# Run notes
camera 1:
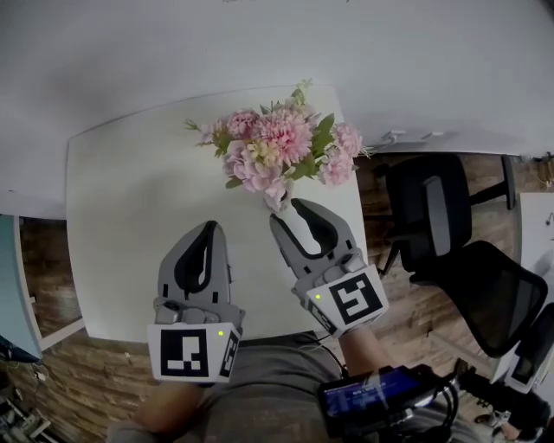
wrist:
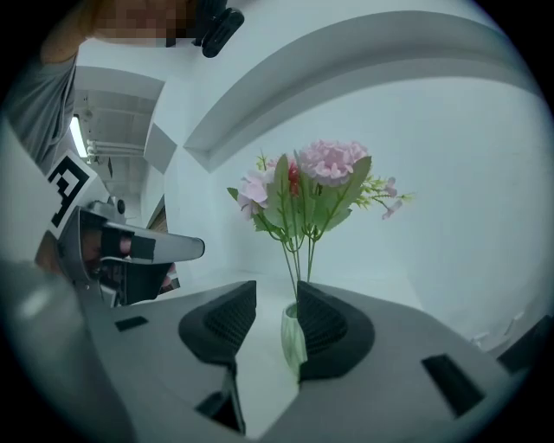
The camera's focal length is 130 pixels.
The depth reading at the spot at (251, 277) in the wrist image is 52.4 centimeters.
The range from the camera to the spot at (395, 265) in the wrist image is 28.6 centimeters.
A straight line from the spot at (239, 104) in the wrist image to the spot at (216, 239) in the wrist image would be 63.4 centimeters long.
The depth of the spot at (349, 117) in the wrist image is 29.0 centimeters.
